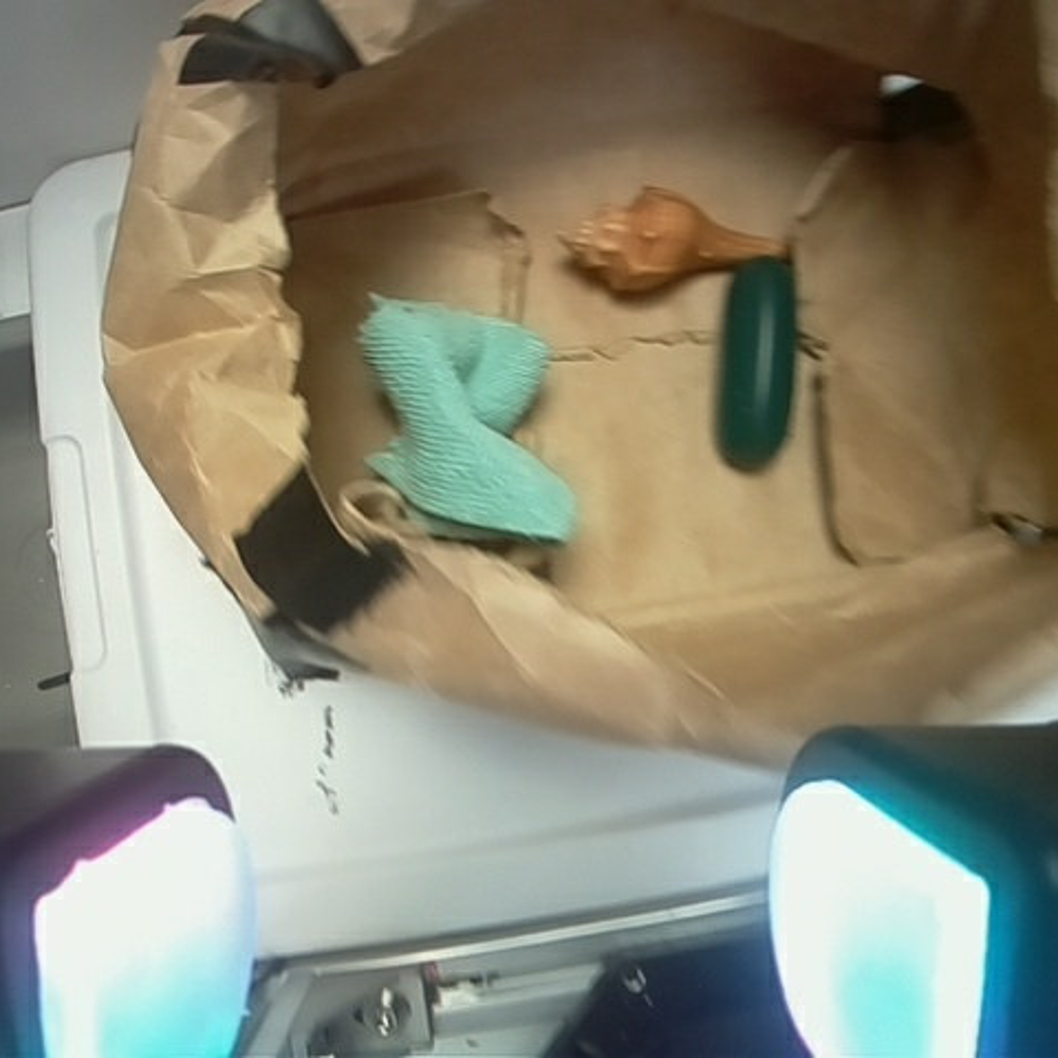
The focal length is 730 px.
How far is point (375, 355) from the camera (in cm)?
21.3
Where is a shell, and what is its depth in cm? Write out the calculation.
Pixel: (653, 241)
Endpoints: (657, 189), (685, 279)
Apparent size = sqrt((685 - 657)^2 + (279 - 189)^2) = 94 px
Actual size ≈ 3.1 cm
Depth = focal length * actual size / apparent size = 730 * 3.1 / 94 = 24.1 cm
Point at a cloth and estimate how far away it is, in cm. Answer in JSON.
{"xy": [455, 424], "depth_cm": 20.1}
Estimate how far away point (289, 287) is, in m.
0.257
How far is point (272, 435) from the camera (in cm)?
13.7
